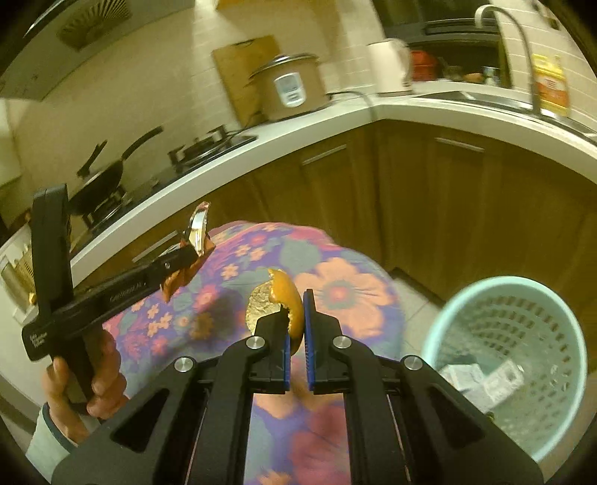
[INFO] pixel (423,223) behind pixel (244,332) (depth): 47.9 cm
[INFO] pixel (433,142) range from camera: 51.2 cm
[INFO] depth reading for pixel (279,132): 55.8 cm
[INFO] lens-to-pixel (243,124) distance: 92.2 cm
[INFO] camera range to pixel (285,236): 35.9 cm
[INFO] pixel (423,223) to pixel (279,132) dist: 56.3 cm
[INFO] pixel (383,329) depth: 20.1 cm
